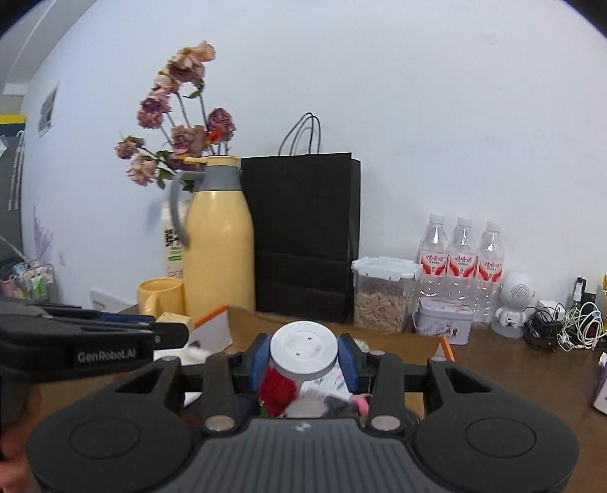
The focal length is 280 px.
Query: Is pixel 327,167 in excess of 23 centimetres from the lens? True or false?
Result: true
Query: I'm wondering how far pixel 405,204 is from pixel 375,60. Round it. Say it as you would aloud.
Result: thirty-six centimetres
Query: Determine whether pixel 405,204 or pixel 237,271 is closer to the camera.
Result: pixel 237,271
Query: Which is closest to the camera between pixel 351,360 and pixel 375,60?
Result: pixel 351,360
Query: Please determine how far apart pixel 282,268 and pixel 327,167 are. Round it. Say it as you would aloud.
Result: twenty-two centimetres
